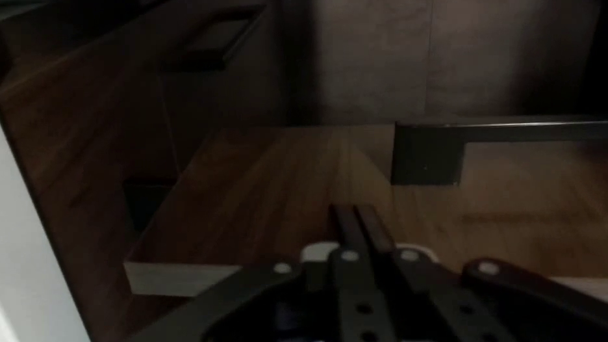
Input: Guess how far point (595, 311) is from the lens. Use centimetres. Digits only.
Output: 10.9
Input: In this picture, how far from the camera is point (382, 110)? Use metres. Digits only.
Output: 1.031
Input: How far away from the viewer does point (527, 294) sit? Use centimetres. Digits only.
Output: 11.4
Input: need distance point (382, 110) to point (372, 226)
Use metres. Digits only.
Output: 0.902
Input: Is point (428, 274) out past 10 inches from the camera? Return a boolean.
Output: False
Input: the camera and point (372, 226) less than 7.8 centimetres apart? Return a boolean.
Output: False
